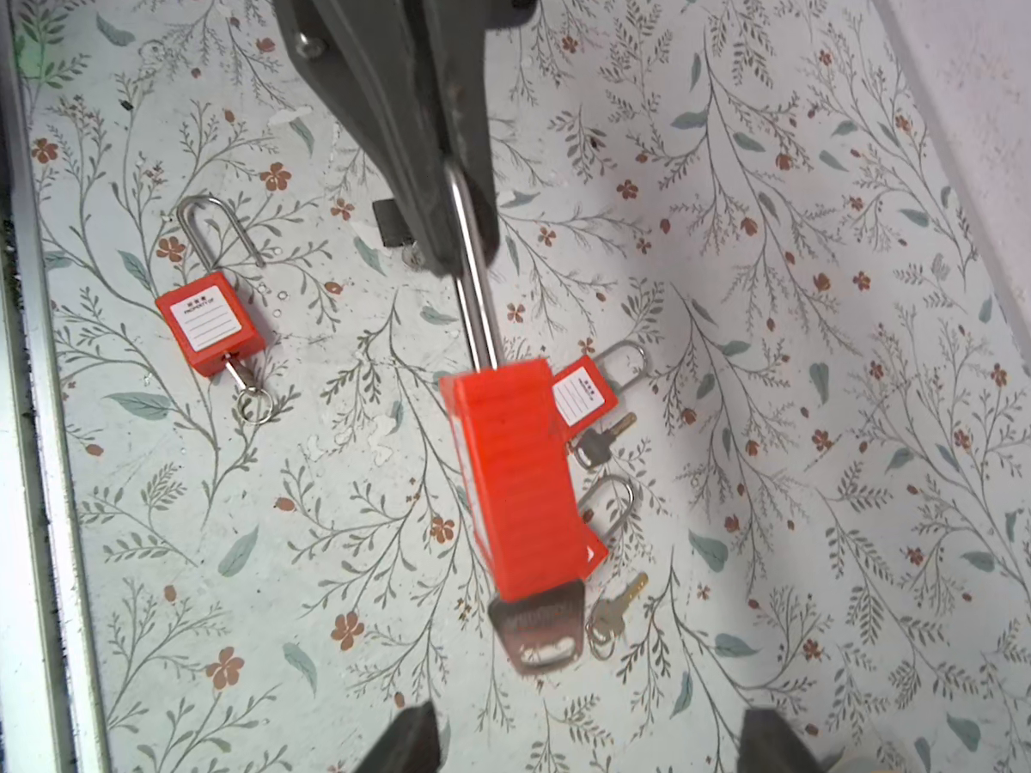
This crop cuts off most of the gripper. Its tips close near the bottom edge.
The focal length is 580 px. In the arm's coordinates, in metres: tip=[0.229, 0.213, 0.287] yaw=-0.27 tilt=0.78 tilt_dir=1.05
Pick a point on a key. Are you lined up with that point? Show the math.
Key: pixel (593, 447)
Spot straight below the gripper: (473, 631)
Error right in the image ≈ 0.075 m
Error up in the image ≈ 0.111 m
Image right, in the arm's axes = (cos(yaw), sin(yaw)) = (cos(-0.27), sin(-0.27)) = (0.964, -0.267)
Image up, in the arm's axes = (-sin(yaw), cos(yaw)) = (0.267, 0.964)
Move = error right × image right + error up × image up = 0.075 × (0.964, -0.267) + 0.111 × (0.267, 0.964) = (0.102, 0.087) m
Target = tip + move = (0.229, 0.213) + (0.102, 0.087) = (0.331, 0.300) m
Length of the move = √(0.102² + 0.087²) = 0.134 m
Lined up (within 0.02 m)? 0.134 ≥ 0.02, so no
